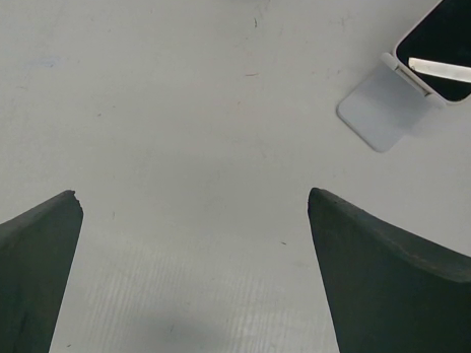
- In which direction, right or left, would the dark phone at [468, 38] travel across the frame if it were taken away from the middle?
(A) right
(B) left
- A
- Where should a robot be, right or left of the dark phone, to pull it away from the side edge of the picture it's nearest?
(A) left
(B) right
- A
